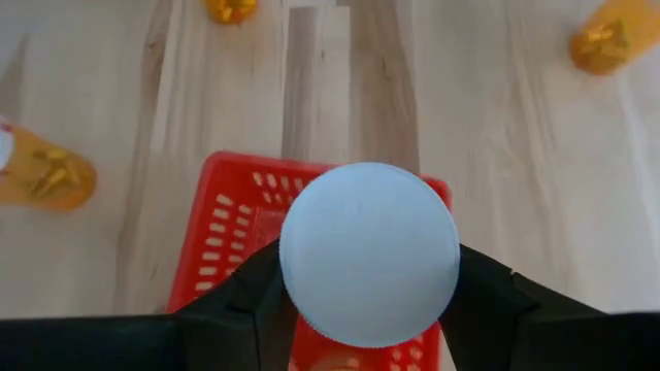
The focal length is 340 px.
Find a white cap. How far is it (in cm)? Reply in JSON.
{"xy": [369, 251], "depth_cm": 8.2}
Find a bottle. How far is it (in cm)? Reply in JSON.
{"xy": [46, 174], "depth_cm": 18.2}
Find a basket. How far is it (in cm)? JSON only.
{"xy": [251, 186], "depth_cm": 17.5}
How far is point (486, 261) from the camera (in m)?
0.081
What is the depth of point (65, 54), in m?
0.240
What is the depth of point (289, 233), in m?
0.084
